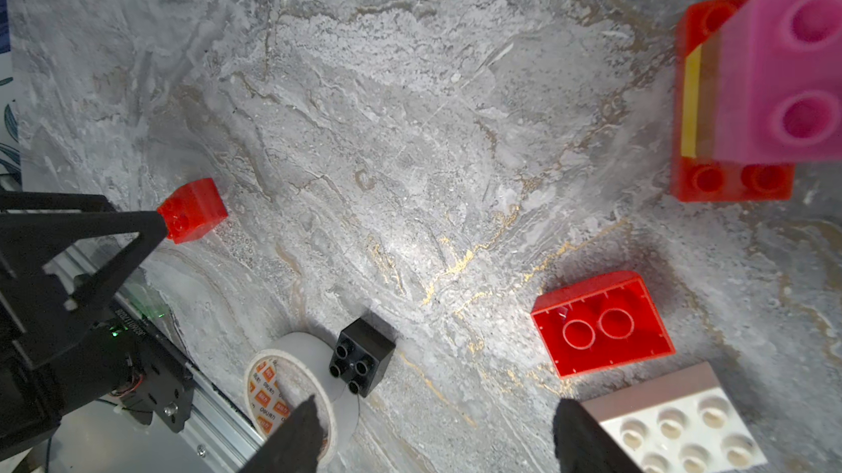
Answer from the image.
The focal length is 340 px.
- tool-frame planar gripper move to the pink brick at pixel 831,46: Right 71 mm, up 88 mm.
- the red lego brick at pixel 598,323 left or right of hand: Right.
